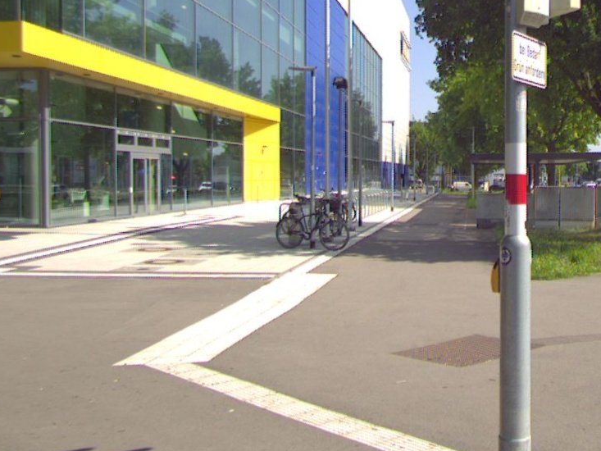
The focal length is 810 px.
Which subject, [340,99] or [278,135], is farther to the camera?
[278,135]

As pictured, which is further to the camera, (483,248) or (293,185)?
(293,185)

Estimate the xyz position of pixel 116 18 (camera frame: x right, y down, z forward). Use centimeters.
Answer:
(-1069, -1179, 4976)

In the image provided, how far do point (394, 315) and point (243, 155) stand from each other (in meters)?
34.5

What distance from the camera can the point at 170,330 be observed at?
9.43m

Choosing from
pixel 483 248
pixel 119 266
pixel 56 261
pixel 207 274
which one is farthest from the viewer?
pixel 483 248

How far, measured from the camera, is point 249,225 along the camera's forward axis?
2629 cm

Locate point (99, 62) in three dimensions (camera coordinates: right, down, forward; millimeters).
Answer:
(-5801, -4623, 24961)

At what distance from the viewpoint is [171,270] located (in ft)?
50.3

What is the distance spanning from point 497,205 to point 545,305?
16822 millimetres

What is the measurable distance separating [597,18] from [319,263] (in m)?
7.68

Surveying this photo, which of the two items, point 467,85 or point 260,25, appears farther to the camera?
point 467,85

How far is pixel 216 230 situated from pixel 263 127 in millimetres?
21908

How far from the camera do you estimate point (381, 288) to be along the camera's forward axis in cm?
1245

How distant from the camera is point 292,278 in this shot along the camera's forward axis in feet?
45.3

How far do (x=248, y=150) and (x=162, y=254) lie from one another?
26.2 metres

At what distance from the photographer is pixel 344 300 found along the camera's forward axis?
1117 cm

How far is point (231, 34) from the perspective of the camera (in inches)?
1495

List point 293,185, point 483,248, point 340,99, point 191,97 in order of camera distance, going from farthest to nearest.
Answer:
point 293,185 > point 191,97 > point 340,99 > point 483,248

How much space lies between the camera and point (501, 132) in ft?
177

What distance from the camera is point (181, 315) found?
10.6 meters

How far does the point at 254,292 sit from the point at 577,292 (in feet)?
15.4

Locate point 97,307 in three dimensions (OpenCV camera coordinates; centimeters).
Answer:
(-260, 103, 1128)
